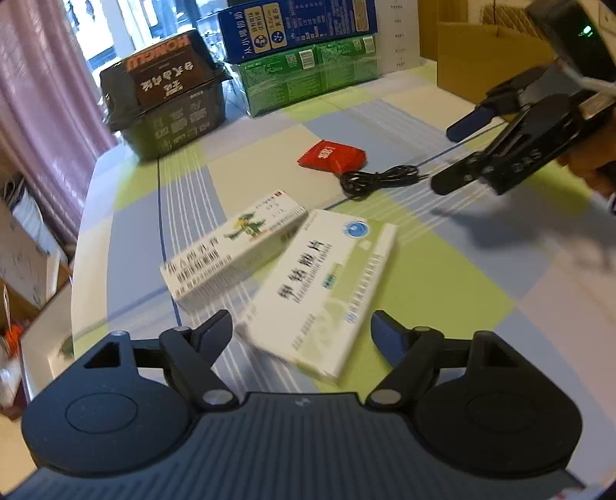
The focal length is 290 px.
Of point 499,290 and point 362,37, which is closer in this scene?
point 499,290

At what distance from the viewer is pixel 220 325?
0.13m

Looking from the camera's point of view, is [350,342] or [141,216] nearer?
[350,342]

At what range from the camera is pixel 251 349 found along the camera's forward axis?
186mm

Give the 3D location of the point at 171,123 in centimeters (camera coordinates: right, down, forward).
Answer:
(-19.6, -18.2, 36.9)

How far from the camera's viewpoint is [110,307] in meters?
0.23

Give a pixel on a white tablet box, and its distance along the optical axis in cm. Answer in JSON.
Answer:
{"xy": [323, 289], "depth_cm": 18.1}

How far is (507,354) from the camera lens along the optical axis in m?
0.07

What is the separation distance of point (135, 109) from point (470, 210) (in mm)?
427

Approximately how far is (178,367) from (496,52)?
48.6cm

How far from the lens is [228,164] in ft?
1.14

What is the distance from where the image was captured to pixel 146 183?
1.177ft

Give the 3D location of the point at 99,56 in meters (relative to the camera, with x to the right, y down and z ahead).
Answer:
(-1.834, -1.712, 1.670)

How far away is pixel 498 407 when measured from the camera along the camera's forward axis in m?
0.05

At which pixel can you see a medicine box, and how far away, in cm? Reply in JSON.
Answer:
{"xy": [235, 250], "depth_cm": 21.4}

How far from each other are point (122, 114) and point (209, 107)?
13.8 centimetres

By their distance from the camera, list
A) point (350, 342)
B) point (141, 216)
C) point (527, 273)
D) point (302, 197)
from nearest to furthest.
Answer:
point (350, 342) < point (527, 273) < point (302, 197) < point (141, 216)

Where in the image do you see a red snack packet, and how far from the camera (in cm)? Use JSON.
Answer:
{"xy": [333, 156], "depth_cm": 28.7}

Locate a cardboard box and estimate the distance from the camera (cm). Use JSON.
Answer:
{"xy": [481, 50], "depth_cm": 29.2}

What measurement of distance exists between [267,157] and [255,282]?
180mm

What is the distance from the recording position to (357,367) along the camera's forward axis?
0.542 ft

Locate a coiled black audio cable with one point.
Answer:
(377, 181)
